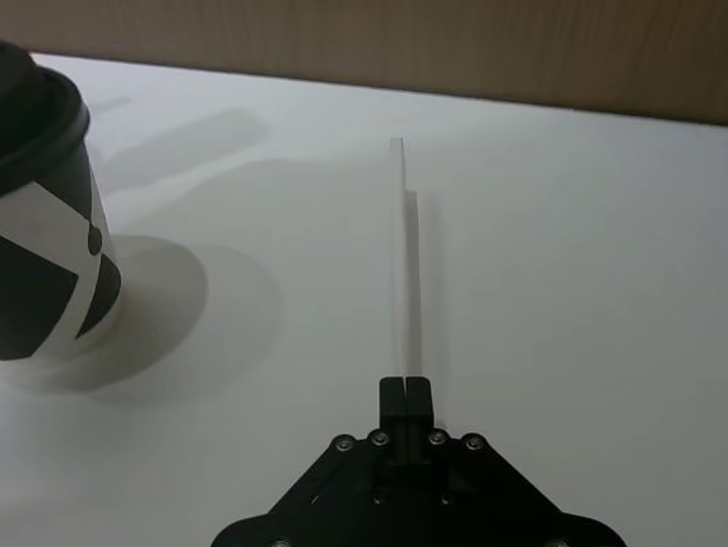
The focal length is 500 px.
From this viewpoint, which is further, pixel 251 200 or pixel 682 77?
pixel 682 77

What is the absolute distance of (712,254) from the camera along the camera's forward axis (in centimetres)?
23.9

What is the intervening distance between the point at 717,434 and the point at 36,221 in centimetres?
25.1

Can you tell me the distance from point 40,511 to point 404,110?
0.926 ft

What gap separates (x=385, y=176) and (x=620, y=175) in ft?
0.441

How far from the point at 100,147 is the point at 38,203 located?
154mm

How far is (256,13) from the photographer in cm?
37.6

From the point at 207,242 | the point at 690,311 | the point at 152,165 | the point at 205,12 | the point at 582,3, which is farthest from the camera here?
the point at 205,12

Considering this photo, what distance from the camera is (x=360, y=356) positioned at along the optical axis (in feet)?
0.673

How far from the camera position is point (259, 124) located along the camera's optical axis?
31.7 cm

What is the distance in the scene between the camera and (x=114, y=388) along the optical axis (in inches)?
7.71

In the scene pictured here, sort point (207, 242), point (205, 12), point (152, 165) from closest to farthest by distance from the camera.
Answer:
1. point (207, 242)
2. point (152, 165)
3. point (205, 12)

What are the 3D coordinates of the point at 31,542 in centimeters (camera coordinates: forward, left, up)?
(16.0, 10.7, -8.7)

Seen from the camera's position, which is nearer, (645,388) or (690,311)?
(645,388)

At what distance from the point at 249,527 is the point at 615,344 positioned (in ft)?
0.537

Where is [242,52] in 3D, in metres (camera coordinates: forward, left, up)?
(0.399, 0.096, 0.175)

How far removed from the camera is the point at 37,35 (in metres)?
0.418

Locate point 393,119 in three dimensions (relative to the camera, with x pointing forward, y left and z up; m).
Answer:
(0.321, -0.019, 0.099)

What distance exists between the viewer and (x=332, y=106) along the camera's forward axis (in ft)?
1.086

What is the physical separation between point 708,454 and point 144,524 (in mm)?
195

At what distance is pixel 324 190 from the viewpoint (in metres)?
0.274

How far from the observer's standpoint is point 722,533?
6.16 inches

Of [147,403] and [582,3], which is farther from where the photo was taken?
[582,3]
